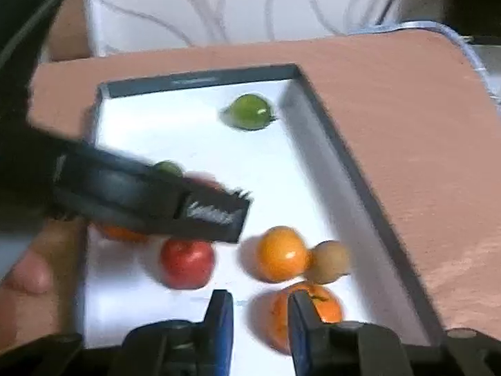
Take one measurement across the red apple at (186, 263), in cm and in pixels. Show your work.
Physical span ≈ 3.1 cm
Edge pixels: (159, 263), (215, 263)
Span in the image = 215 − 159 = 56 px
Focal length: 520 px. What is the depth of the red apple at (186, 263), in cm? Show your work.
Depth = focal length × physical span ÷ span in the image = 520 × 3.1 ÷ 56 = 28.8 cm
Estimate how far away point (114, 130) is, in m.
0.420
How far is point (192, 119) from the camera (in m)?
0.436
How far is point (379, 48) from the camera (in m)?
0.587
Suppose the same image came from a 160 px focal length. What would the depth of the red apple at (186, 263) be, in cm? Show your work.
Depth = focal length × physical span ÷ span in the image = 160 × 3.1 ÷ 56 = 8.9 cm
